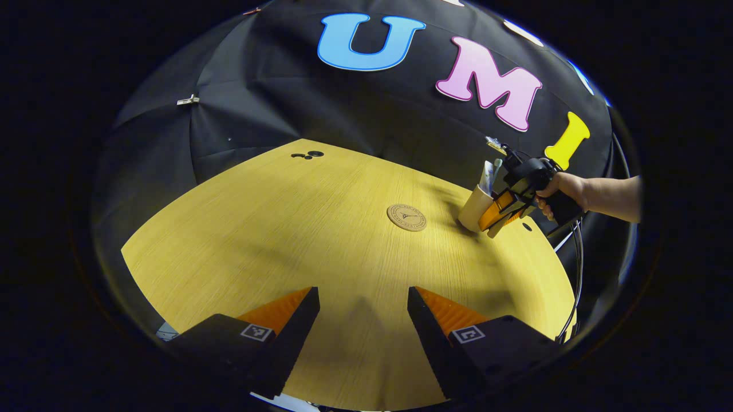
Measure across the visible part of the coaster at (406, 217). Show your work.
Real span: about 9.2 cm
Edge pixels: (386, 210), (426, 224)
Span in pixels = sqrt((426 - 386)^2 + (224 - 210)^2) = 42 px
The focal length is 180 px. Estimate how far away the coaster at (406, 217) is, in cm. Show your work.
Depth = focal length * real span / span in pixels = 180 * 9.2 / 42 = 39.4 cm
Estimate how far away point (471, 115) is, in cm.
44.0
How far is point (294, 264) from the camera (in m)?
0.22
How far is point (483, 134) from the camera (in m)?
0.48
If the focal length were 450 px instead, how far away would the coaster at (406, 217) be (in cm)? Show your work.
Depth = focal length * real span / span in pixels = 450 * 9.2 / 42 = 98.6 cm
